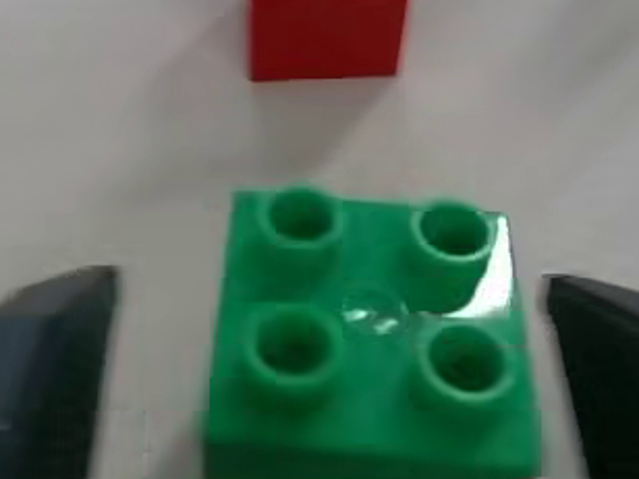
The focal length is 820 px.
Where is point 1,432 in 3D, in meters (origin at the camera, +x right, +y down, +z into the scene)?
(-0.026, 0.016, 0.065)

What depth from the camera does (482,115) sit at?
0.16 m

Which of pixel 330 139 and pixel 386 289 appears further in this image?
pixel 330 139

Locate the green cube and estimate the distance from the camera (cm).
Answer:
(370, 380), 8.2 cm

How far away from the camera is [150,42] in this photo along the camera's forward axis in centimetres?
17.6

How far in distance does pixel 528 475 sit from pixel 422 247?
0.081ft

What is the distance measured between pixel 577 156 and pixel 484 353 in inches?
3.31

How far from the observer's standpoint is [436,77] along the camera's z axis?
0.17 meters

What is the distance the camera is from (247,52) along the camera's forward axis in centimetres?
16.8

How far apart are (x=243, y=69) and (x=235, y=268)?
9.4 centimetres

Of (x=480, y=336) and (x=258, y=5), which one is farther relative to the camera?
(x=258, y=5)

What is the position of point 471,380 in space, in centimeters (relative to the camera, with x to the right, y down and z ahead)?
(1.6, 1.5, 8.5)

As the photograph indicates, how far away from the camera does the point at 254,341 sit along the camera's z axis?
0.08m

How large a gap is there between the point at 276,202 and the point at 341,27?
8.4 cm

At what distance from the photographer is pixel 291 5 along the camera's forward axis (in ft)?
0.52

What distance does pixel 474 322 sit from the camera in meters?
0.08

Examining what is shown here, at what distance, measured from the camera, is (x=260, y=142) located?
0.521 ft
